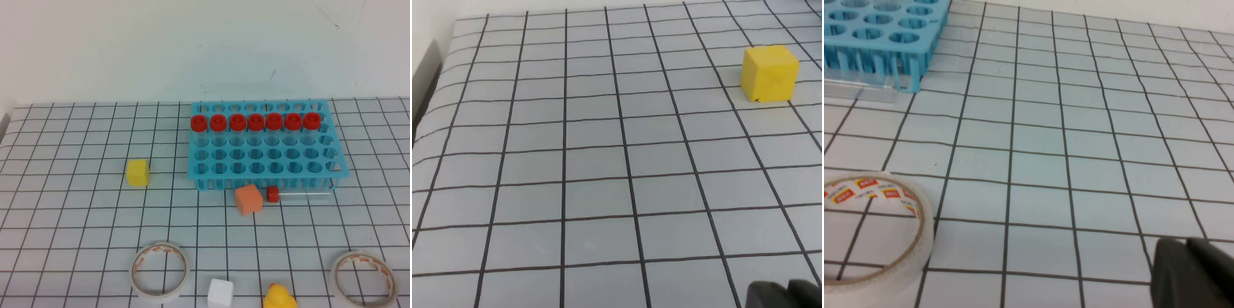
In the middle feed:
Prompt: Give me the width of the yellow cube at (771,72), please.
Response: I'd estimate 50 mm.

Prompt: depth from camera for the yellow cube at (771,72)
Response: Close to 428 mm.

